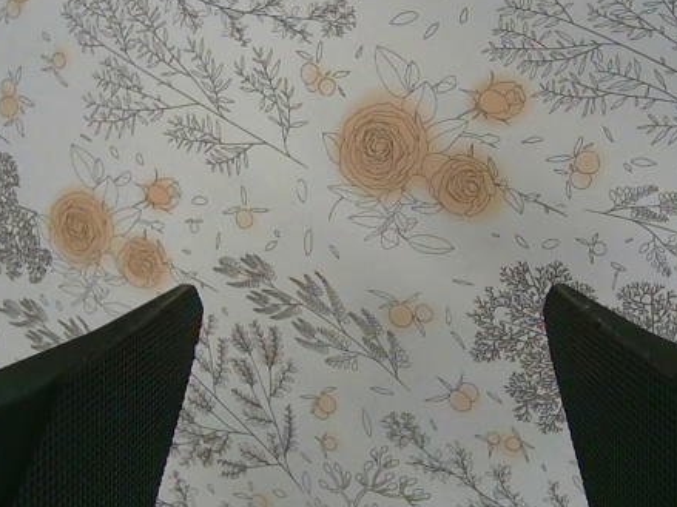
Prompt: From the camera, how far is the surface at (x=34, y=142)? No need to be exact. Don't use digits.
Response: Thirty-three centimetres.

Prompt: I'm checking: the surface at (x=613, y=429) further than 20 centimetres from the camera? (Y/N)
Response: N.

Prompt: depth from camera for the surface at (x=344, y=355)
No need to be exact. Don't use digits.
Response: Thirty centimetres.

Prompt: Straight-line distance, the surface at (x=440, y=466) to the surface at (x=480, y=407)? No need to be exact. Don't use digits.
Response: Four centimetres.

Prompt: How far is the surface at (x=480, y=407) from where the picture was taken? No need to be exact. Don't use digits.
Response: Twenty-eight centimetres.

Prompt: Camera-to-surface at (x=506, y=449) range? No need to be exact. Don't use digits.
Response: Twenty-eight centimetres.

